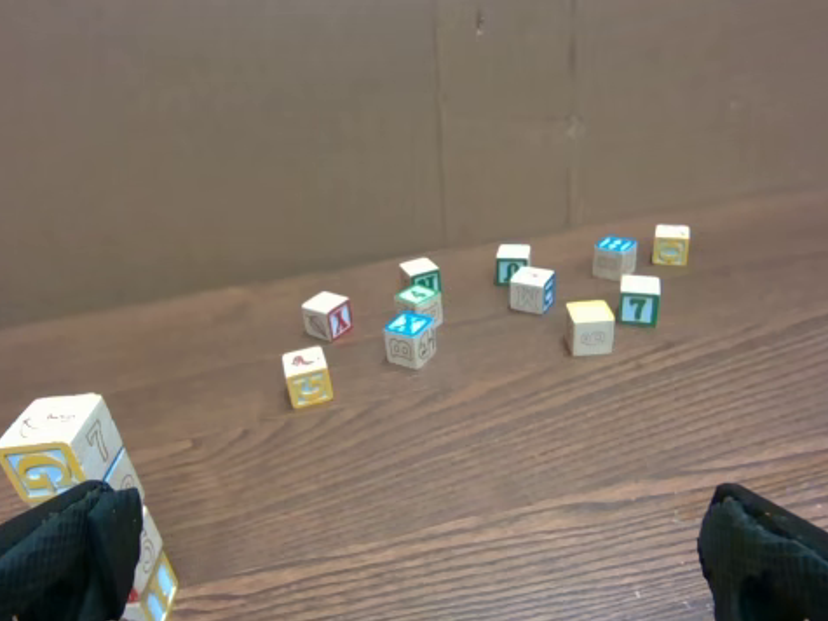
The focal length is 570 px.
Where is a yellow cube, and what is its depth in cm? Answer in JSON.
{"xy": [671, 234], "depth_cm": 54.4}
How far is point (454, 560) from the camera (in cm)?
28.8
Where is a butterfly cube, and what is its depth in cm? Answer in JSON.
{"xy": [408, 330], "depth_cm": 43.5}
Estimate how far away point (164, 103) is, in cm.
52.0
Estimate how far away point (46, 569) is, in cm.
6.8
